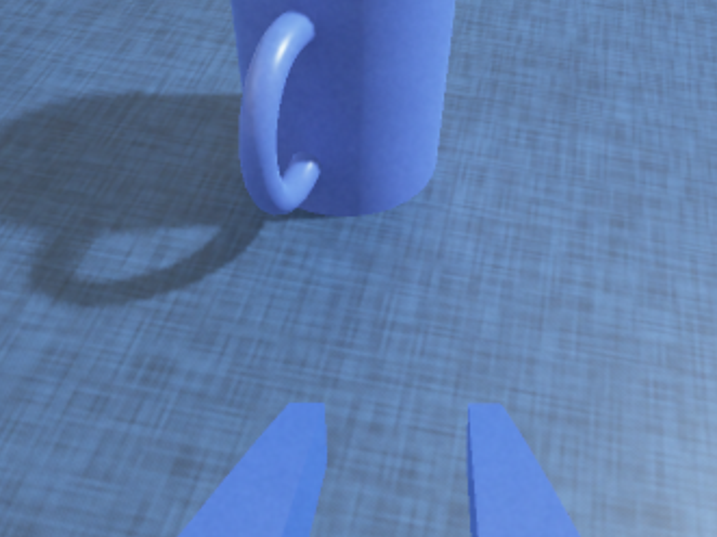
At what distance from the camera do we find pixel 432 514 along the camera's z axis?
0.199 meters

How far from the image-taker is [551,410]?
8.64 inches

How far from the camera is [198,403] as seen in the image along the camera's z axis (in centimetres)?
22.0

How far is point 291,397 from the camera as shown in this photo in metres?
0.222

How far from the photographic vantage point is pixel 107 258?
0.256 meters

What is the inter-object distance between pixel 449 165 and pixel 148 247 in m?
0.112

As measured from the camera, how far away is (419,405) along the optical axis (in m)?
0.220

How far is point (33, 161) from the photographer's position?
0.285 meters

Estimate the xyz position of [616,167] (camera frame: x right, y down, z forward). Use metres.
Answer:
(0.099, -0.039, 0.289)

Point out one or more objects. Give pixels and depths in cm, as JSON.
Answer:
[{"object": "mug", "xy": [352, 35], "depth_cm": 21.6}]

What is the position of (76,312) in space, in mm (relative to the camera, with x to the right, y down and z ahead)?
(-85, 14, 241)

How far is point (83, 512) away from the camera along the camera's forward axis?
20.0 cm
